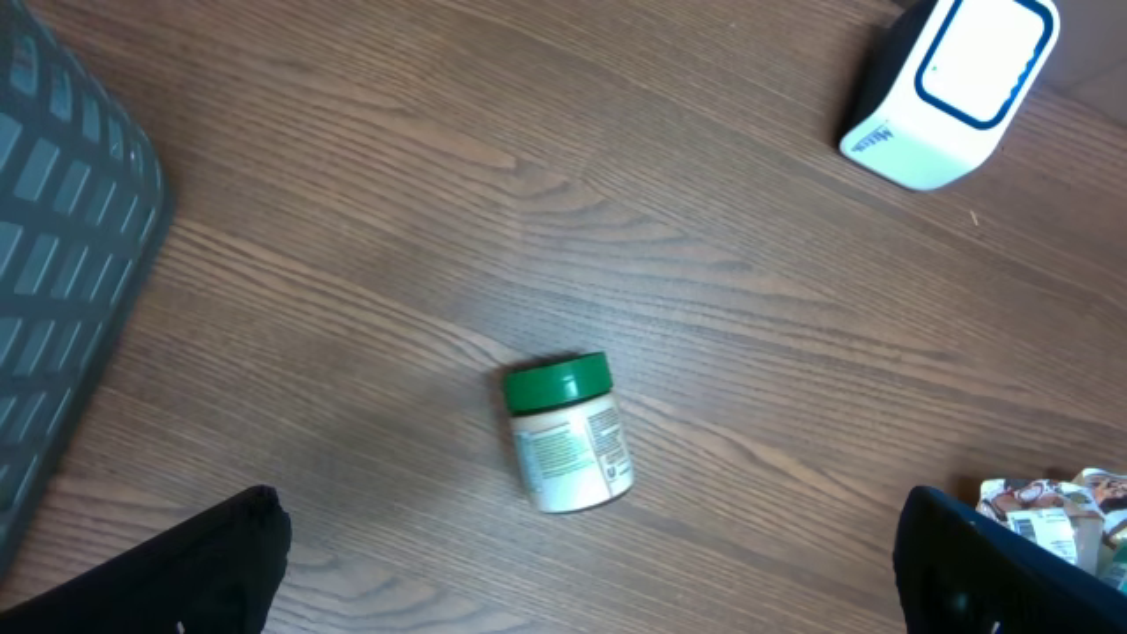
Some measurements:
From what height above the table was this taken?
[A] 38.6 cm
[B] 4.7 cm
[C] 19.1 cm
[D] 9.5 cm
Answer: A
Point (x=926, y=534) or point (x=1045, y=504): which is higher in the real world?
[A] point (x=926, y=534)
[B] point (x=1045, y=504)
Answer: A
